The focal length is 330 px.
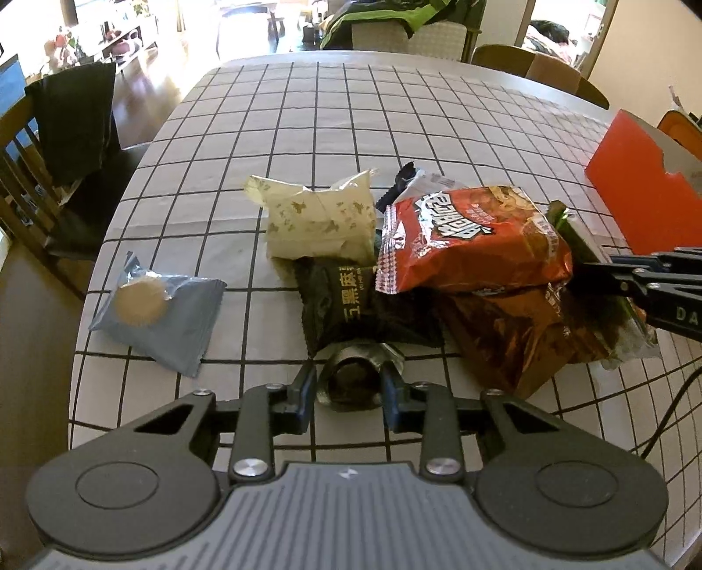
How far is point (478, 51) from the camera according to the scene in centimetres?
56.9

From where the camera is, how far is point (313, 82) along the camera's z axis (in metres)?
0.359

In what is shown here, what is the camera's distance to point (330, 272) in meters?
0.179

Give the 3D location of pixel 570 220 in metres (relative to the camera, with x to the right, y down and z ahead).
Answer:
(0.140, -0.045, 0.170)

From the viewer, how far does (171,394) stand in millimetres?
159

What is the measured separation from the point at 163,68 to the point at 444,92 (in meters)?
3.288

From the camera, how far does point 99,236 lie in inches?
23.21

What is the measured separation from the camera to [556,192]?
0.286m

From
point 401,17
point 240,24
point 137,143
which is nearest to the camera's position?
point 401,17

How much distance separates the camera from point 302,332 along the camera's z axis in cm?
18.7

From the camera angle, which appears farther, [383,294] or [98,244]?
[98,244]

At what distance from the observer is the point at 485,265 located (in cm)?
15.3

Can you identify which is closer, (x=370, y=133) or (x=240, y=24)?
(x=370, y=133)

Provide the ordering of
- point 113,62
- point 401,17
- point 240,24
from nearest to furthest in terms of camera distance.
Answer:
point 113,62
point 401,17
point 240,24

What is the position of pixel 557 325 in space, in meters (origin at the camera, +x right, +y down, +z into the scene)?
(0.113, 0.018, 0.151)

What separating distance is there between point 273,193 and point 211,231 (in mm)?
73

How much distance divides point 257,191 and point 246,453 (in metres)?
0.153

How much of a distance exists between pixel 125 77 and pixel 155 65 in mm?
346

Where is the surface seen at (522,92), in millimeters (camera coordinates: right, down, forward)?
(305, -351, 438)

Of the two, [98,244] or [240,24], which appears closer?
[98,244]

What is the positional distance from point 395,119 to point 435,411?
32.4 centimetres

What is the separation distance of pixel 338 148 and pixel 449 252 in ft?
0.594

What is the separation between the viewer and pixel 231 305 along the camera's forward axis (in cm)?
19.2
